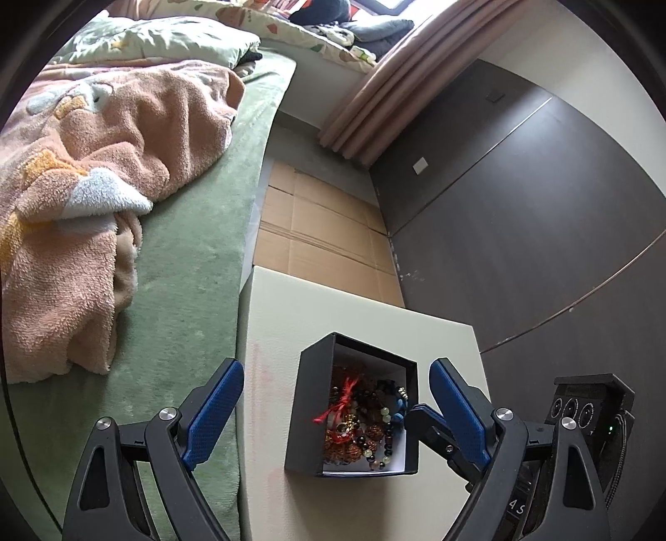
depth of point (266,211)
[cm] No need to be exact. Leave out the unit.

96

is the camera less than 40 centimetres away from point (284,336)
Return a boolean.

true

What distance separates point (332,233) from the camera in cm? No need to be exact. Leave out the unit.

111

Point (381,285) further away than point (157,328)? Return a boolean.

true

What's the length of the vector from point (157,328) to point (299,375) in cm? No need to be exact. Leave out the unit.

13

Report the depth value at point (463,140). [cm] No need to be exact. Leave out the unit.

99

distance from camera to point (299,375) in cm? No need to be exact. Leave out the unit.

23

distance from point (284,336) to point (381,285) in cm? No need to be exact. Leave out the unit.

91

